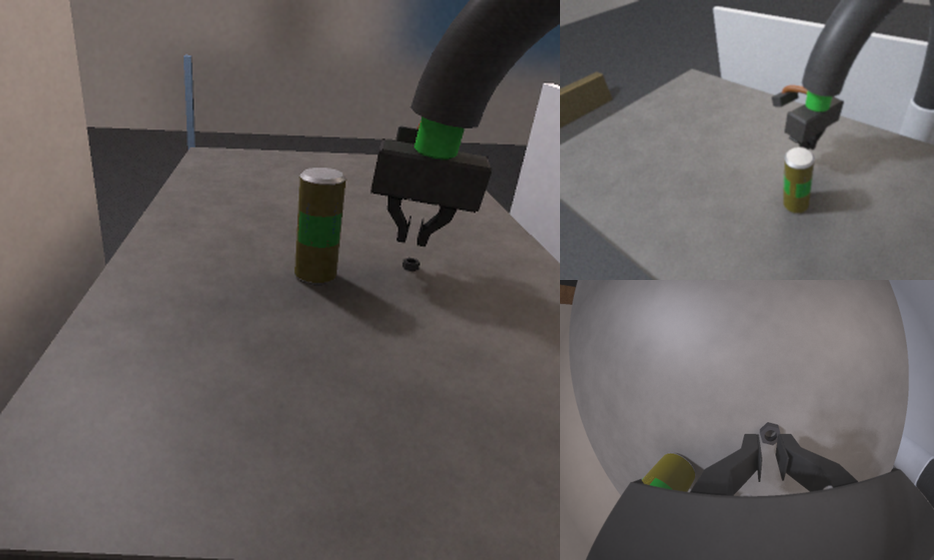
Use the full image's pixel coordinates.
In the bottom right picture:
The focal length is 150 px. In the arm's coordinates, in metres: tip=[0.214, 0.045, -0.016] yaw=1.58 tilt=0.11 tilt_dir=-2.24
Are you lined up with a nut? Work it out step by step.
Nut: pixel (770, 439)
Spot straight below the gripper: (766, 431)
Error right in the picture ~ 0.005 m
Error up in the picture ~ -0.011 m
Picture right, in the arm's axes = (cos(yaw), sin(yaw)) = (cos(1.58), sin(1.58)) = (-0.009, 1.000)
Picture up, in the arm's axes = (-sin(yaw), cos(yaw)) = (-1.000, -0.009)
Move = error right * picture right + error up * picture up = 0.005 * (-0.009, 1.000) + (-0.011) * (-1.000, -0.009) = (0.011, 0.005) m
New position = tip + move = (0.214, 0.045) + (0.011, 0.005) = (0.225, 0.050) m
Distance to move = sqrt(0.011**2 + 0.005**2) = 0.012 m
Lined up (within 0.02 m)? 0.012 < 0.02, so yes
